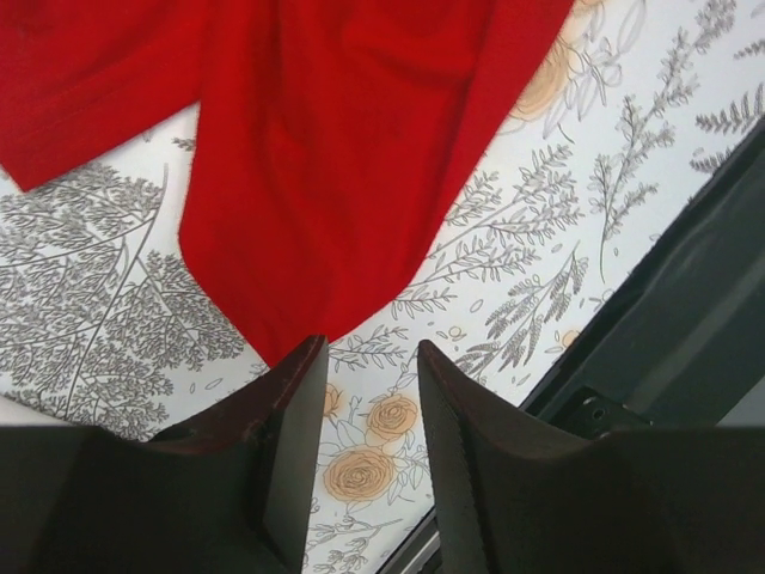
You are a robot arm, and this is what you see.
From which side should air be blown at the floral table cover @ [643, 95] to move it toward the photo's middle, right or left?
right
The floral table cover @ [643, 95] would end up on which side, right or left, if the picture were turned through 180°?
left
